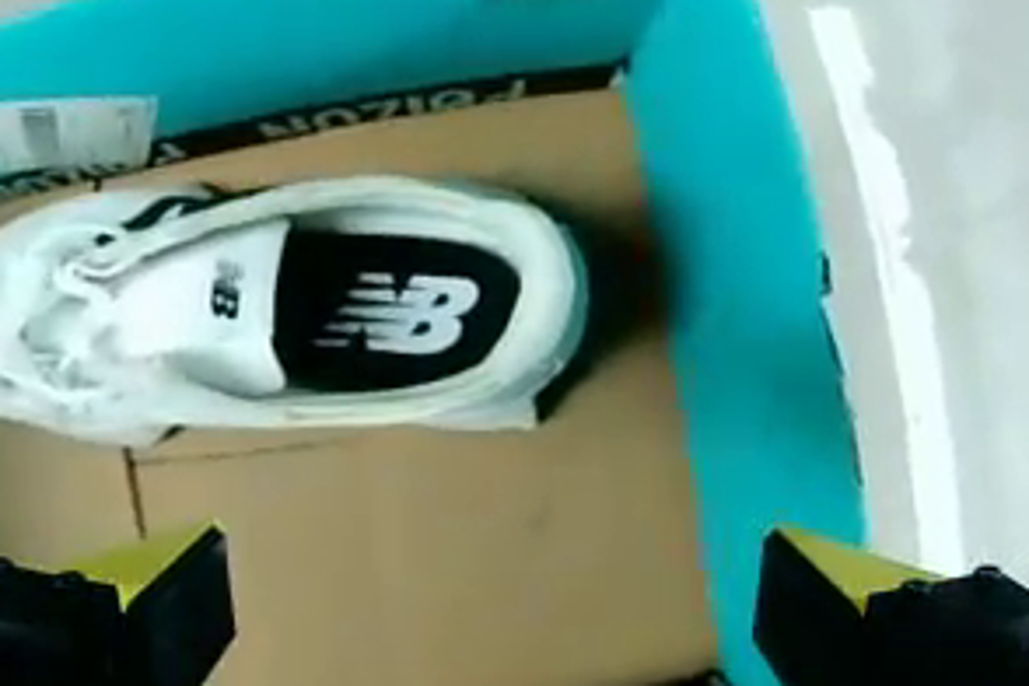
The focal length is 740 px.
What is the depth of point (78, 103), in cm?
23.0
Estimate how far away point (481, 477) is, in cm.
30.6
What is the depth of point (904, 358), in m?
1.09
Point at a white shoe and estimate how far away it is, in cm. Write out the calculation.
Location: (267, 309)
Edges: (253, 195), (264, 429)
Span in pixels = sqrt((264 - 253)^2 + (429 - 195)^2) = 234 px
Real span: about 7.4 cm
Distance from the camera = focal length * real span / span in pixels = 740 * 7.4 / 234 = 23.4 cm
